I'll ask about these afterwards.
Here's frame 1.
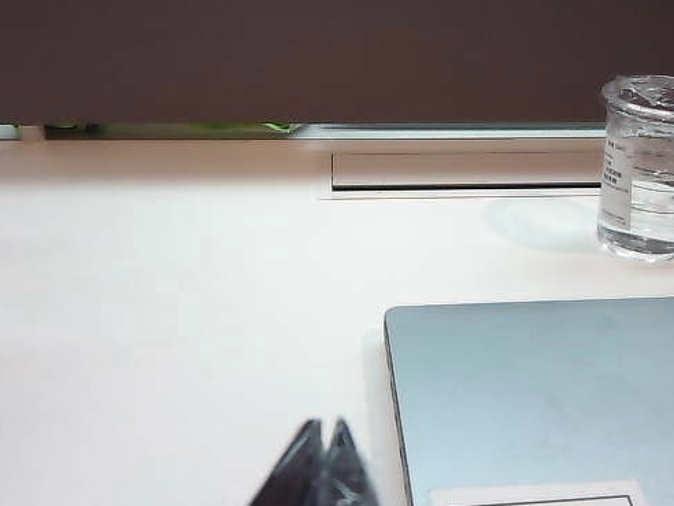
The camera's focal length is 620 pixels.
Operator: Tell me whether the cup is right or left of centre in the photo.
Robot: right
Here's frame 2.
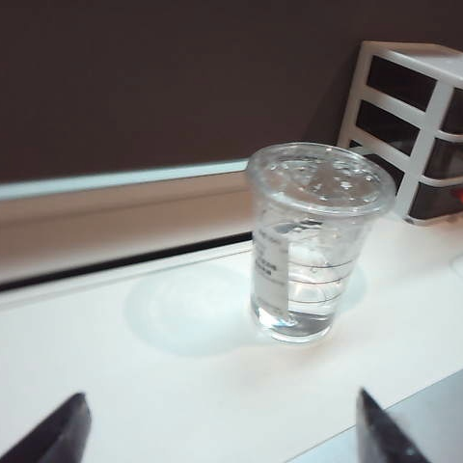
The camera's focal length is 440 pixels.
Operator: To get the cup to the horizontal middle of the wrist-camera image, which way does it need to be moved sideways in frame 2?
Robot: left
